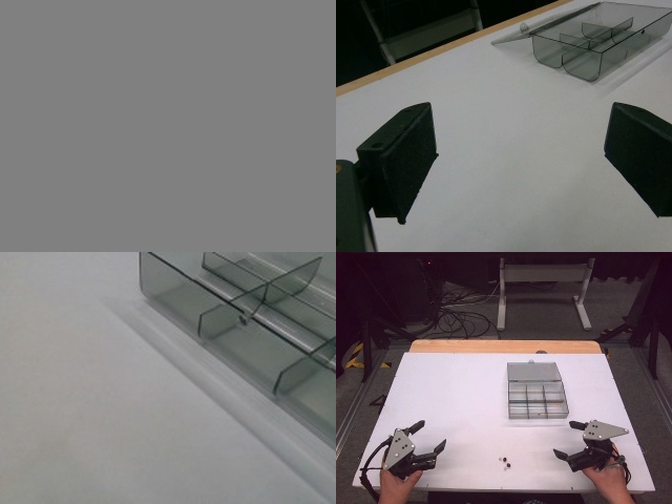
Please tell me the depth of pixel [317, 385] as seen from the camera.
a: 12.1 centimetres
b: 17.4 centimetres
c: 25.0 centimetres
d: 36.0 centimetres
b
distance pixel [317, 385] and pixel [81, 260]
a: 50.1 centimetres
b: 21.7 centimetres
c: 32.9 centimetres
b
Is pixel [81, 260] farther from the camera than pixel [287, 300]?
a: Yes
b: No
a
From pixel [15, 491], how far is pixel [317, 291]?
a: 24.2 centimetres
b: 11.3 centimetres
a
Which of pixel [15, 491] or pixel [182, 385] is the shorter distance from the camera?
a: pixel [182, 385]
b: pixel [15, 491]
b
Of pixel [317, 291] and pixel [68, 390], which one is farther from the camera?
a: pixel [317, 291]
b: pixel [68, 390]
a
Pixel [182, 385] to pixel [287, 300], how far?
a: 5.6 centimetres
b: 20.5 centimetres
c: 2.9 centimetres
d: 10.7 centimetres
d
